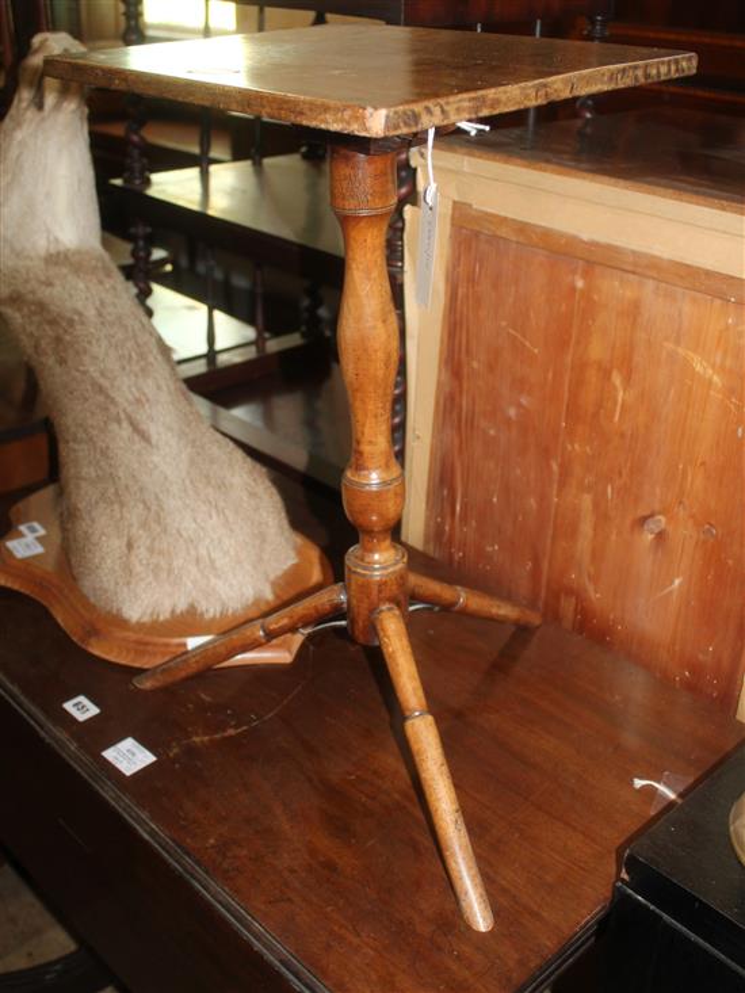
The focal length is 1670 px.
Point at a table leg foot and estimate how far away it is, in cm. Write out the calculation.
Pixel: (434, 770)
Opposite edges: (382, 607), (482, 930)
Size in pixels = sqrt((482 - 382)^2 + (930 - 607)^2) = 338 px
Actual size ≈ 26.1 cm
Depth = focal length * actual size / size in pixels = 1670 * 26.1 / 338 = 129.0 cm
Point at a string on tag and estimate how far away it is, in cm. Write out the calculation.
Pixel: (430, 170)
Opposite edges: (430, 206), (431, 128)
Size in pixels = sqrt((431 - 430)^2 + (206 - 128)^2) = 78 px
Actual size ≈ 6.2 cm
Depth = focal length * actual size / size in pixels = 1670 * 6.2 / 78 = 132.7 cm
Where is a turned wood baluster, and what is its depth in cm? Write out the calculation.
Pixel: (367, 386)
Opposite edges: (363, 155), (375, 642)
Size in pixels = sqrt((375 - 363)^2 + (642 - 155)^2) = 487 px
Actual size ≈ 37.5 cm
Depth = focal length * actual size / size in pixels = 1670 * 37.5 / 487 = 128.6 cm
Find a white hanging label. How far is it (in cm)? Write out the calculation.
Pixel: (427, 232)
Opposite edges: (423, 306), (432, 128)
Size in pixels = sqrt((432 - 423)^2 + (306 - 128)^2) = 178 px
Actual size ≈ 14.8 cm
Depth = focal length * actual size / size in pixels = 1670 * 14.8 / 178 = 138.9 cm
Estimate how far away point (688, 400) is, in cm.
138.9
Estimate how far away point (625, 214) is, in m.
1.38
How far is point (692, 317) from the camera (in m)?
1.37
